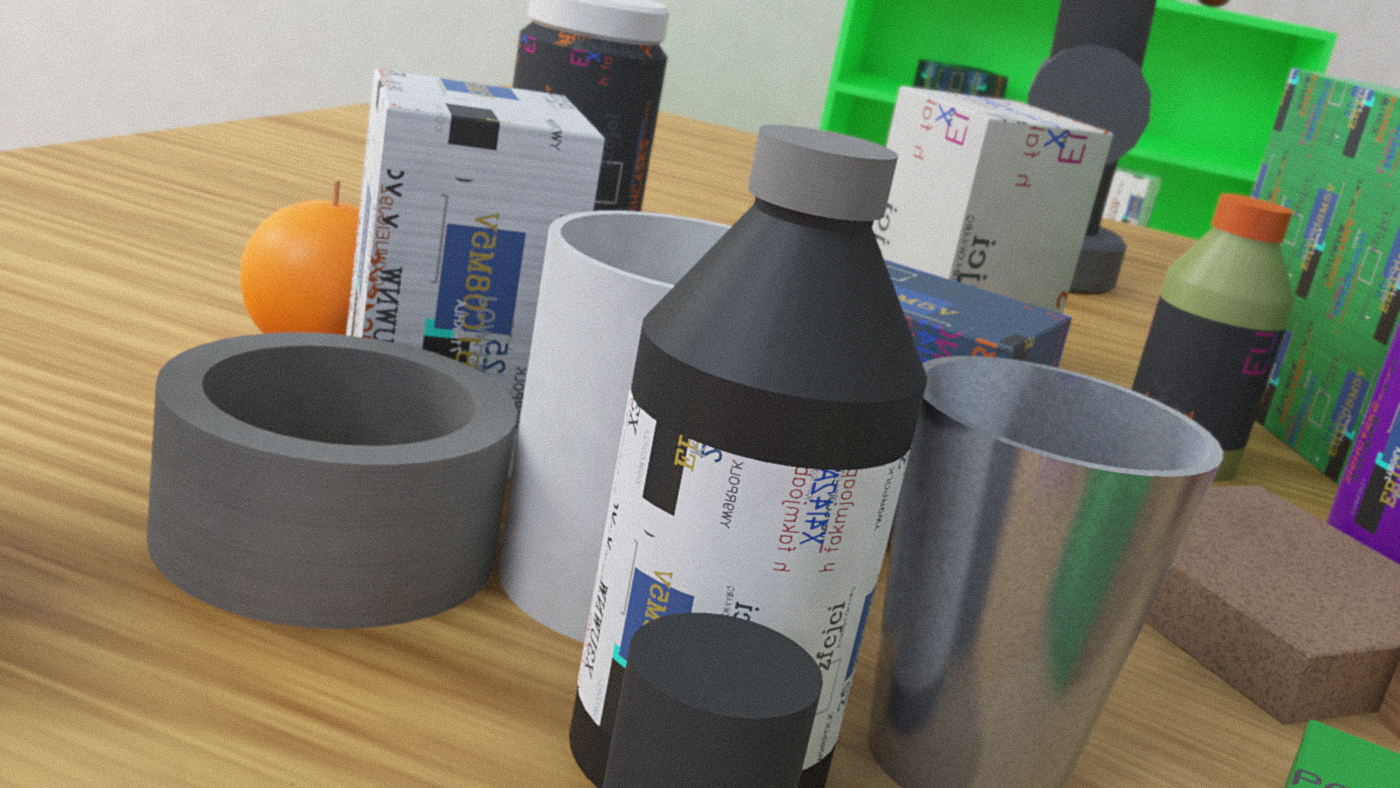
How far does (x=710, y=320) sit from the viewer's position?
292mm

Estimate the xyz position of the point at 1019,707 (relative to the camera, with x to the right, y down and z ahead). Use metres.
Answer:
(0.074, 0.073, 0.329)

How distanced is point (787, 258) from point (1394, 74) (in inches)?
179.38

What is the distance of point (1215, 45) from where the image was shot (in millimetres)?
2410

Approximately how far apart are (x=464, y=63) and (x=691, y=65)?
1.682 feet

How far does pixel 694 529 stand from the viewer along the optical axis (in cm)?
29.7

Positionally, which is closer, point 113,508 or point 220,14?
point 113,508

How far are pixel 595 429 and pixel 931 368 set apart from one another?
0.090 meters

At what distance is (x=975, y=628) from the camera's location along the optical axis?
0.324 m

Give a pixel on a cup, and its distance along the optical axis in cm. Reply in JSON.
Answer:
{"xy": [1023, 567], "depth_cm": 31.4}

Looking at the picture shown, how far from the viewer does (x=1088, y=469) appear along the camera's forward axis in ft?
0.989

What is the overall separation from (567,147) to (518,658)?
0.164 meters

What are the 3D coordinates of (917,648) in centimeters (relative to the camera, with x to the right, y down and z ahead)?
(5.2, 6.1, 33.7)

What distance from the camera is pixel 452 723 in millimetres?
344

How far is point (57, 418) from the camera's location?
1.525 ft

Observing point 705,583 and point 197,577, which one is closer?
point 705,583

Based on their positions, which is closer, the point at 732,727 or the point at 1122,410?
the point at 732,727

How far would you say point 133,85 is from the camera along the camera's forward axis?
2.459 meters
